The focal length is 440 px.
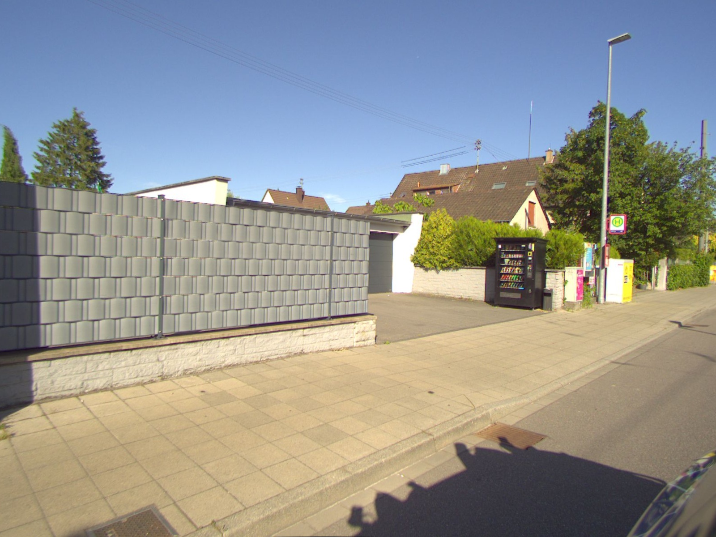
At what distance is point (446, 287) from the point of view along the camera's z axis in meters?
15.7

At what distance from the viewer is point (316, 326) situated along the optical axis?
6.25 metres

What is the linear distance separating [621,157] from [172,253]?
78.0 ft

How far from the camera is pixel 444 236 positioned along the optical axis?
15.8 m

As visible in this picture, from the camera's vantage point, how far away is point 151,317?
4.53 meters

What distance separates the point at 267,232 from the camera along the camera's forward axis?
18.3ft

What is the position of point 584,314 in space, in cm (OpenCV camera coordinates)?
(598, 117, 1227)

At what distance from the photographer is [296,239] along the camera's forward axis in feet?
19.6

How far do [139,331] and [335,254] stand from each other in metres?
2.94

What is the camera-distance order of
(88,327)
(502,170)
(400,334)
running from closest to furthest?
1. (88,327)
2. (400,334)
3. (502,170)

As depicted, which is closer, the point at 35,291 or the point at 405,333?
the point at 35,291

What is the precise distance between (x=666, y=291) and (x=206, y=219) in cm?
2341

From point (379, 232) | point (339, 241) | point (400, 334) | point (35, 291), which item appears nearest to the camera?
point (35, 291)

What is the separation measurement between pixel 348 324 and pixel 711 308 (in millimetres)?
15609

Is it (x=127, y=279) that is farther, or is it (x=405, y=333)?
(x=405, y=333)

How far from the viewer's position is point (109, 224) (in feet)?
13.9

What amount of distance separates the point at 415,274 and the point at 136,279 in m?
12.9

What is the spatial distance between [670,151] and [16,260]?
25.7m

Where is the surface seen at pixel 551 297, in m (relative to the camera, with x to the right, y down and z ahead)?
(5.41, 0.79, 12.97)

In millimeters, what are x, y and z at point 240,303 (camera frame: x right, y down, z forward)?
(-1438, 407, 5334)

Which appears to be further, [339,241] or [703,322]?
[703,322]

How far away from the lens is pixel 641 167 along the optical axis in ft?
74.2

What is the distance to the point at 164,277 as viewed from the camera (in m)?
4.57
